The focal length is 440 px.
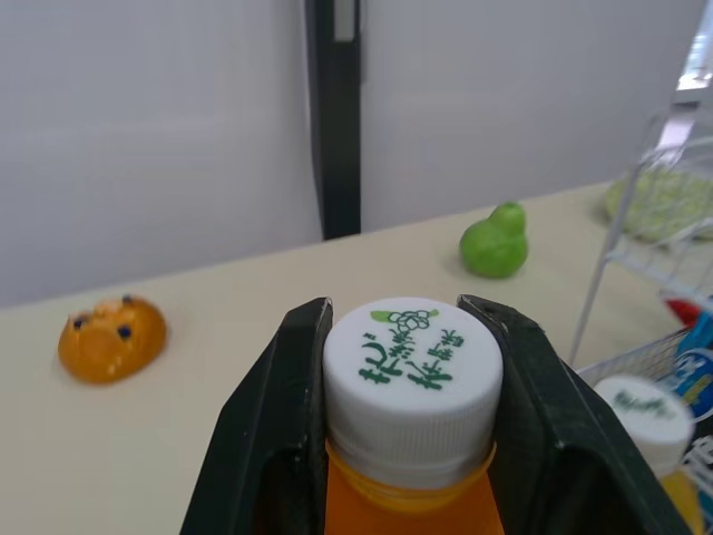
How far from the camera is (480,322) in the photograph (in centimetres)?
8.2

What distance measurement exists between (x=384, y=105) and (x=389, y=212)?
0.578 ft

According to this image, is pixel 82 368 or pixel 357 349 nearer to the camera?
pixel 357 349

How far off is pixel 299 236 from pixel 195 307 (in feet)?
0.937

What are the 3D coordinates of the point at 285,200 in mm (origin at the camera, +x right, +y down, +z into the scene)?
(-110, -103, 672)

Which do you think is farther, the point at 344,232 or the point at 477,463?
the point at 344,232

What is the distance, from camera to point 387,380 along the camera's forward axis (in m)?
0.069

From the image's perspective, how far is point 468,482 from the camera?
72mm

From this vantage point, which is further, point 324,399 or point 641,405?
point 641,405

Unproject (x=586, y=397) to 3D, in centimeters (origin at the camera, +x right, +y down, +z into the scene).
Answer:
(3.3, 1.9, 6.3)

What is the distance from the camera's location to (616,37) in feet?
2.640

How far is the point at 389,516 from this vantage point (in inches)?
2.98

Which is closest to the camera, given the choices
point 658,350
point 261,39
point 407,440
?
point 407,440

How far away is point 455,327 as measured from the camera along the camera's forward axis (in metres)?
0.081

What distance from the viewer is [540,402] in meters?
0.062

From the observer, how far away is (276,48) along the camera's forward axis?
0.571 metres

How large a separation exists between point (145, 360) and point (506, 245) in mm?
369

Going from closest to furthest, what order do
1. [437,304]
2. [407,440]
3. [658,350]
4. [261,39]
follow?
1. [407,440]
2. [437,304]
3. [658,350]
4. [261,39]

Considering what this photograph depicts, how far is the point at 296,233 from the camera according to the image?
706 mm

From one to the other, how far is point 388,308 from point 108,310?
0.352 m

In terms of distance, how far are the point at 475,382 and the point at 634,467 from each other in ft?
0.075

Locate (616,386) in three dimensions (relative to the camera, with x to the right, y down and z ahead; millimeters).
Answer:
(71, 32, 119)
